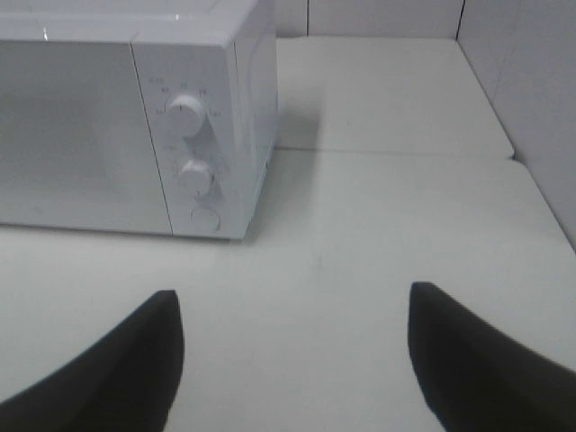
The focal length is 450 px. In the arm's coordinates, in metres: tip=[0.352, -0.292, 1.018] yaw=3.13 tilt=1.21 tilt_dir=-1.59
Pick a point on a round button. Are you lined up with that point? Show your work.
Round button: pixel (184, 110)
Spot straight below the gripper: below the image
Error right in the image ≈ -0.091 m
Error up in the image ≈ 0.318 m
Image right, in the arm's axes = (cos(yaw), sin(yaw)) = (cos(3.13), sin(3.13)) = (-1.000, 0.012)
Image up, in the arm's axes = (-sin(yaw), cos(yaw)) = (-0.012, -1.000)
Move = error right × image right + error up × image up = -0.091 × (-1.000, 0.012) + 0.318 × (-0.012, -1.000) = (0.087, -0.319) m
Target = tip + move = (0.352, -0.292) + (0.087, -0.319) = (0.439, -0.611) m
Length of the move = √(0.087² + (-0.319)²) = 0.331 m
Lined up (within 0.02 m)? 0.331 ≥ 0.02, so no
